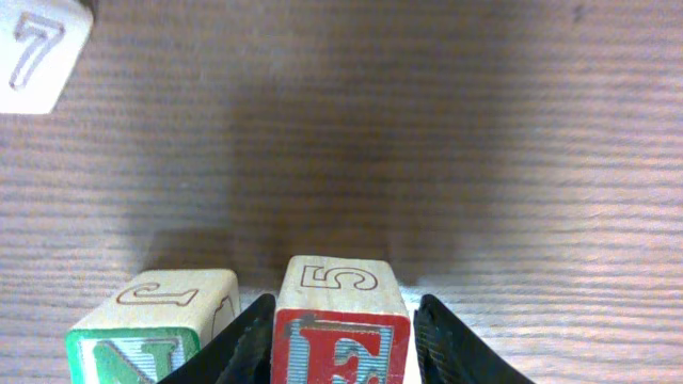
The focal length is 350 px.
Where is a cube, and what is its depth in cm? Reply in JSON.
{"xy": [343, 320], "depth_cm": 7.5}
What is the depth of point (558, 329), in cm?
11.0
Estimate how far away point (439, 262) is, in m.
0.105
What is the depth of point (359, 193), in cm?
10.0
